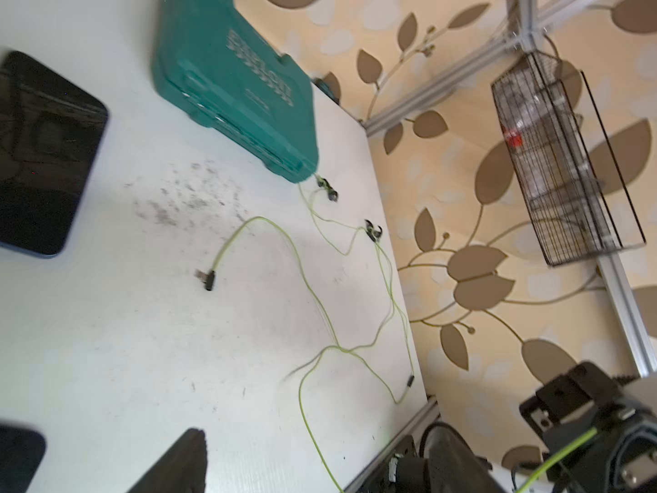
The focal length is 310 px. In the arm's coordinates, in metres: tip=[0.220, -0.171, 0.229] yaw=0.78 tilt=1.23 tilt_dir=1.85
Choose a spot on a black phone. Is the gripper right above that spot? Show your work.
Black phone: pixel (6, 190)
Spot straight below the gripper: (67, 450)
Gap right in the image ≈ -0.088 m
Gap up in the image ≈ 0.149 m
Image right, in the arm's axes = (cos(yaw), sin(yaw)) = (cos(0.78), sin(0.78)) = (0.711, 0.703)
Image up, in the arm's axes = (-sin(yaw), cos(yaw)) = (-0.703, 0.711)
Move = gap right × image right + gap up × image up = -0.088 × (0.711, 0.703) + 0.149 × (-0.703, 0.711) = (-0.167, 0.044) m
New position = tip + move = (0.220, -0.171) + (-0.167, 0.044) = (0.053, -0.127) m
Length of the move = √((-0.167)² + 0.044²) = 0.173 m
Lined up (within 0.02 m)? 0.173 ≥ 0.02, so no
